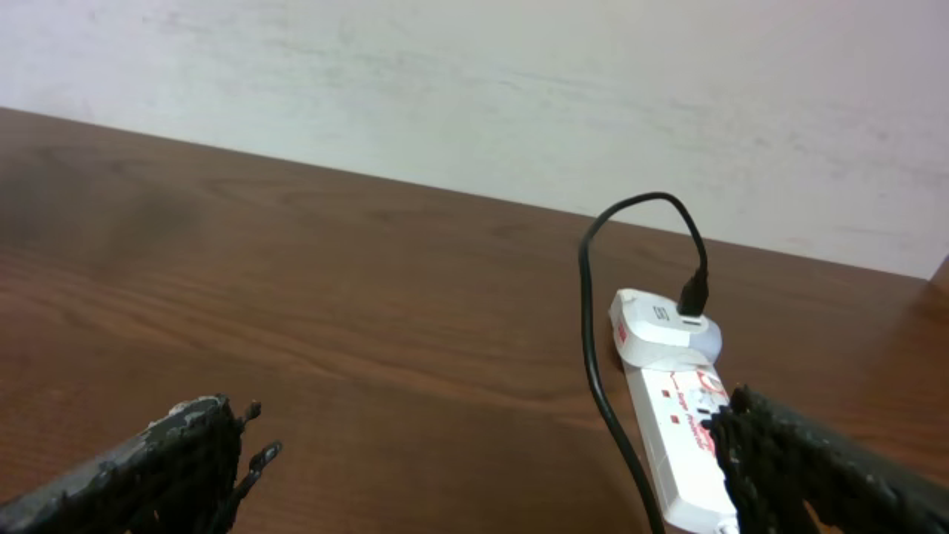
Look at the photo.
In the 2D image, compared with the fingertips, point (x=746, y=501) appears lower.
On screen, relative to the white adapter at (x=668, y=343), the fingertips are lower.
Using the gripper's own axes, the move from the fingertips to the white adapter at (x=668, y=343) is 0.140 meters right, 0.123 meters down and 0.219 meters forward.
